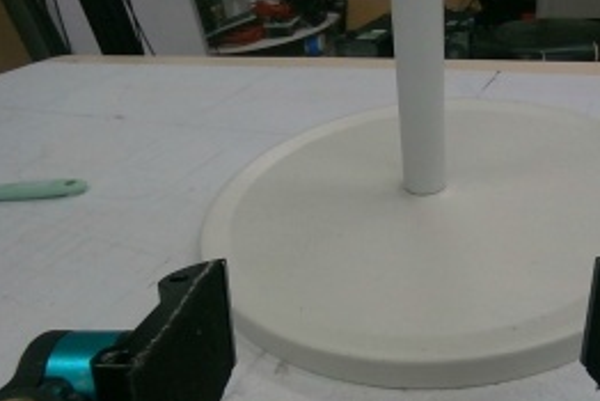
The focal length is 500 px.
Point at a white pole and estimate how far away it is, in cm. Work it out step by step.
Location: (415, 145)
Opposite edges: (400, 95), (444, 94)
Span in pixels = √((444 - 400)² + (95 - 94)²) = 44 px
Actual span ≈ 1.7 cm
Depth = focal length × actual span / span in pixels = 500 × 1.7 / 44 = 19.3 cm
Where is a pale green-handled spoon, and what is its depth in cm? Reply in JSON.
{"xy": [62, 186], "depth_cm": 29.8}
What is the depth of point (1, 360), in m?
0.189
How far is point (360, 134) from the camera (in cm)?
28.1
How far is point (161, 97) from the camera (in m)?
0.434
